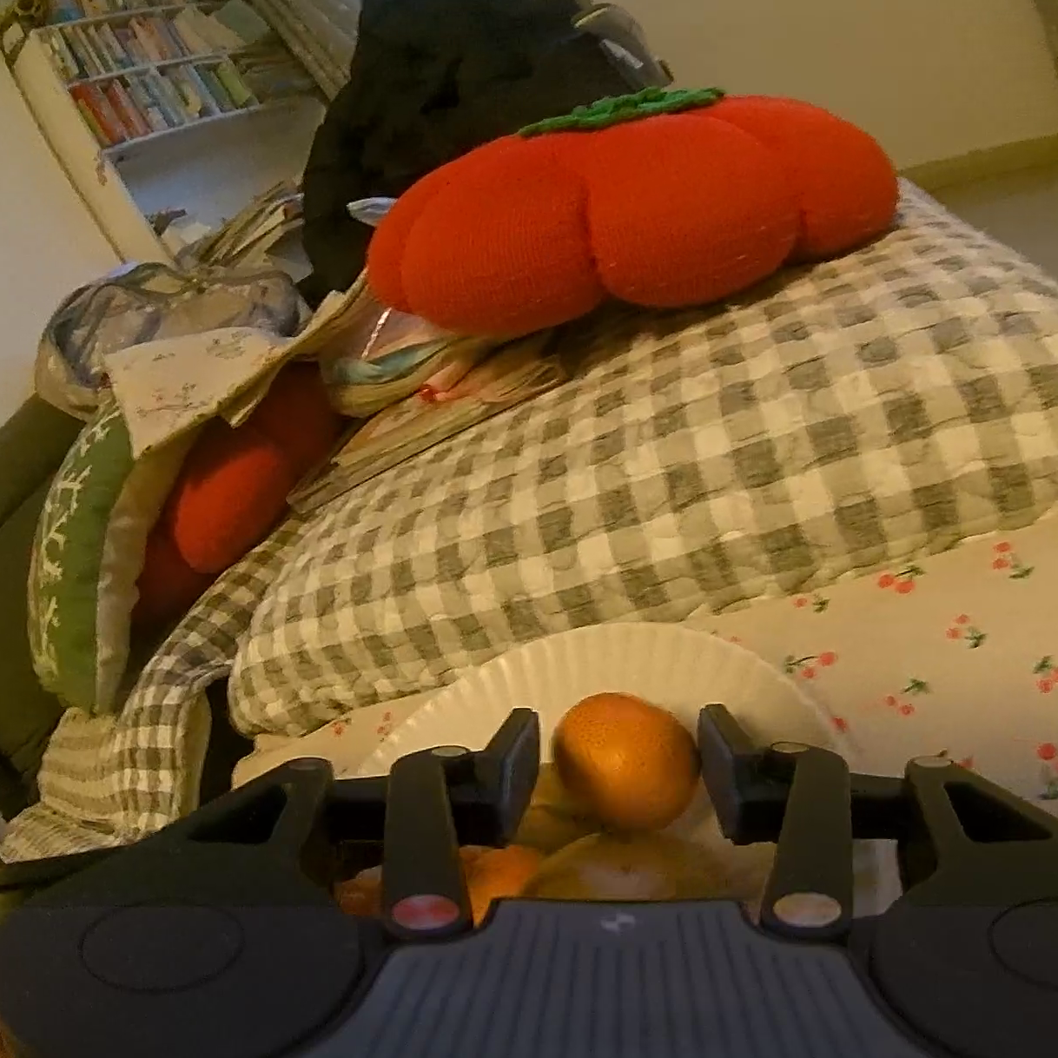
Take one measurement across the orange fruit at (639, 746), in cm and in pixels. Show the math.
Real span ≈ 2.7 cm
Endpoints: (584, 804), (670, 715)
Apparent span = √((670 − 584)² + (804 − 715)²) = 124 px
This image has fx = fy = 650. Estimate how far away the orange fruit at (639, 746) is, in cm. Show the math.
Depth = focal length × real span ÷ apparent span = 650 × 2.7 ÷ 124 = 14.2 cm
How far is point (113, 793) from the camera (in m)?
0.373
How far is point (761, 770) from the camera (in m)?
0.101
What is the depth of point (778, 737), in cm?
16.3
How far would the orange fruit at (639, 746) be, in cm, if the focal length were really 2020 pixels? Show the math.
Depth = focal length × real span ÷ apparent span = 2020 × 2.7 ÷ 124 = 44.0 cm
